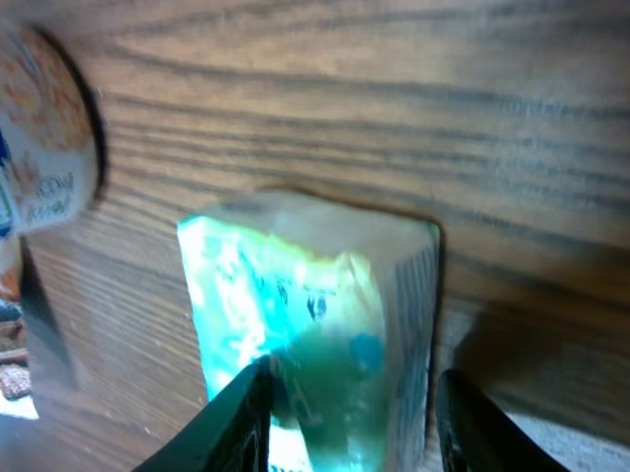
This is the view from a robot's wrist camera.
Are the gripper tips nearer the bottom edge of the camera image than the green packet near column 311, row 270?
Yes.

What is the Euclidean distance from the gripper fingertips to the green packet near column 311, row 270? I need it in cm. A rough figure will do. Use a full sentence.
Measured at the fingertips, my distance to the green packet near column 311, row 270 is 3 cm.

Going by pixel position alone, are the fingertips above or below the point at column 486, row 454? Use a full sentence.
The fingertips appear above the point at column 486, row 454 in the photo.

